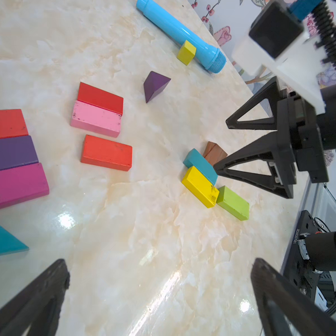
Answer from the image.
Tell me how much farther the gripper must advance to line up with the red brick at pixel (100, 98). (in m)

0.204 meters.

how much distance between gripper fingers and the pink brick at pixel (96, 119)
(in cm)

19.7 centimeters.

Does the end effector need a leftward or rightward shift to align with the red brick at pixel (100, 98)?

Left.

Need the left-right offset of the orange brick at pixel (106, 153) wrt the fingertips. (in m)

Left by 0.065 meters.

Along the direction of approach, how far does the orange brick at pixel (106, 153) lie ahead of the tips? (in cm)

14.6 centimeters.

